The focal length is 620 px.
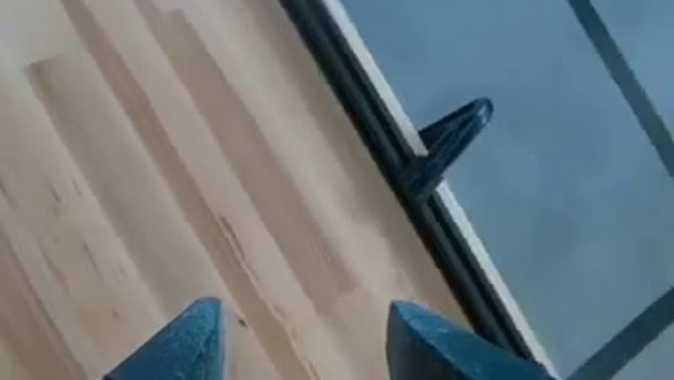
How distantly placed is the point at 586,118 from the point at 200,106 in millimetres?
1563

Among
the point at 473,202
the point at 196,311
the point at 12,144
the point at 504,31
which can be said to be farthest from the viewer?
the point at 504,31

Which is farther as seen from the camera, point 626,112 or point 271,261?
point 626,112

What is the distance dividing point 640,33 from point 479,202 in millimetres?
796

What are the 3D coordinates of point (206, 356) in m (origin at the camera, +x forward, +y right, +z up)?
(0.082, -0.018, -0.023)

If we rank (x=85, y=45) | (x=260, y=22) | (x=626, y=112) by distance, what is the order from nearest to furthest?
(x=85, y=45)
(x=260, y=22)
(x=626, y=112)

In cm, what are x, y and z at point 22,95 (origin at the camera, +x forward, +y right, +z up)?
(37.1, -19.8, 6.0)

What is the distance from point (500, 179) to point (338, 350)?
4.149ft

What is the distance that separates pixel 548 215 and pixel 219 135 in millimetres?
1383

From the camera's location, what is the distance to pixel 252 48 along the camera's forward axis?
442 mm

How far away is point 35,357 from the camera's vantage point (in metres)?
0.342

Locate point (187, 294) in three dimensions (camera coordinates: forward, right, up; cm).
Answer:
(38.8, -9.6, -6.7)

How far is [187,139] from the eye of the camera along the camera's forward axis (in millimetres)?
409

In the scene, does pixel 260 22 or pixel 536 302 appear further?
pixel 536 302

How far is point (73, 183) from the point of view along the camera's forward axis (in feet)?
1.224

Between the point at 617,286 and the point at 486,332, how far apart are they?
1398 millimetres

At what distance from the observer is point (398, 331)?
10.1 centimetres

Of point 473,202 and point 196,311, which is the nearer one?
point 196,311

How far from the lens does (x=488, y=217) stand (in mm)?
1579

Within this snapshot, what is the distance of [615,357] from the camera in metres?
1.650

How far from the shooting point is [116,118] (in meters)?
0.393

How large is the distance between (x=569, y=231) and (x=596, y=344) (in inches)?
11.44

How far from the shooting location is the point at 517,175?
5.387 feet
